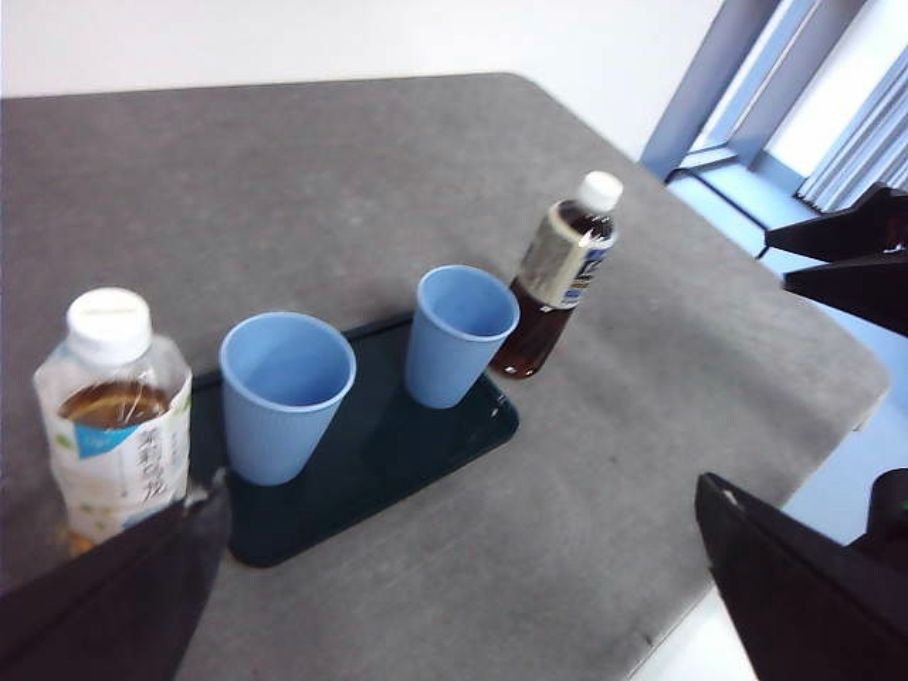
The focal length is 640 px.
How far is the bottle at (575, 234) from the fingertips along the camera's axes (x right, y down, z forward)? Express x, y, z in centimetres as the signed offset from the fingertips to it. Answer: [8.9, -11.6, 39.7]
